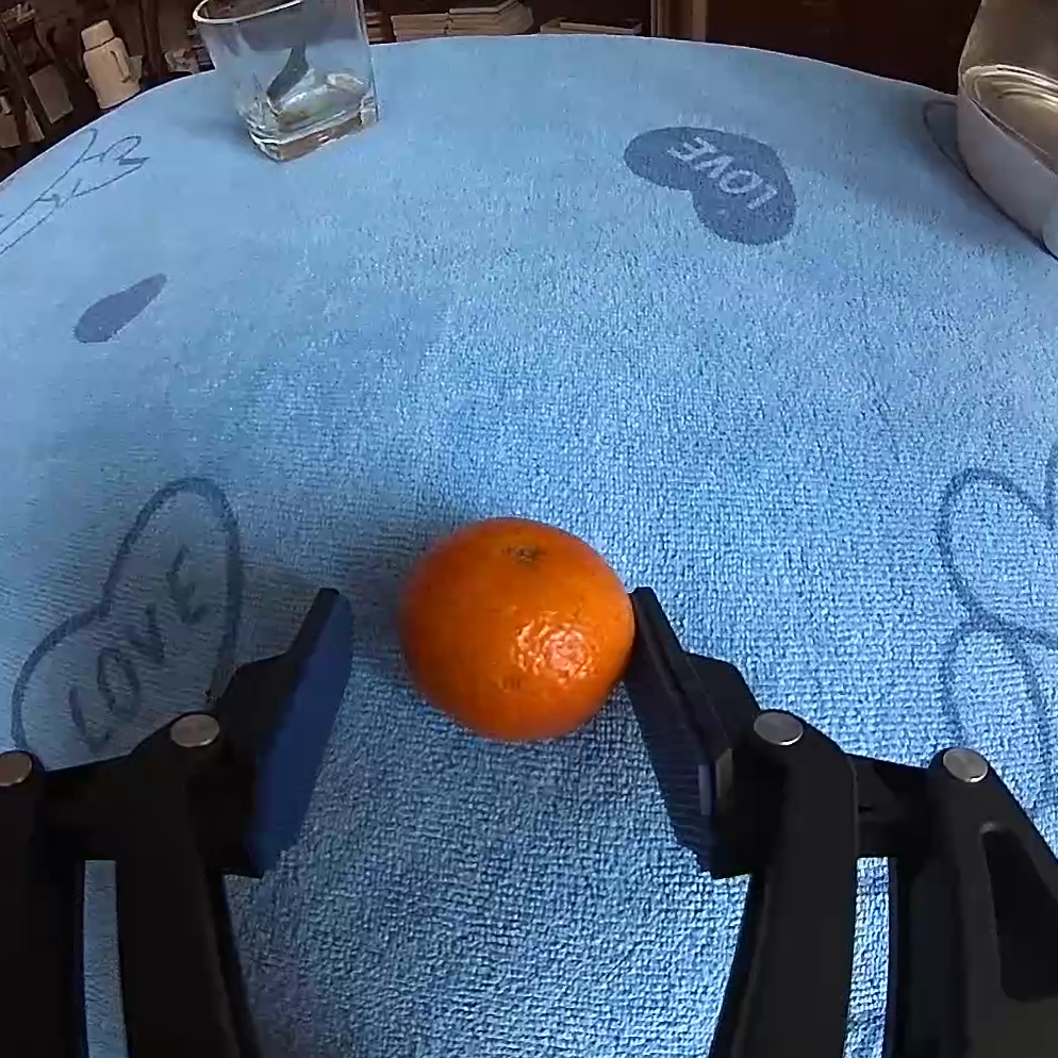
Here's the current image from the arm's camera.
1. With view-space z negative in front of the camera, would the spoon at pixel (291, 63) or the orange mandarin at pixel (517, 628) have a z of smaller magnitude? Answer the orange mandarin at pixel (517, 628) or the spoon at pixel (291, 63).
the orange mandarin
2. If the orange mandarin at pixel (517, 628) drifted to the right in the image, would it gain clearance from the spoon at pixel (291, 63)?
yes
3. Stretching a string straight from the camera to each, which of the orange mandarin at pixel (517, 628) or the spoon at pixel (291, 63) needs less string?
the orange mandarin
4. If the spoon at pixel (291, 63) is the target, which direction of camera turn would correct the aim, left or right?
left
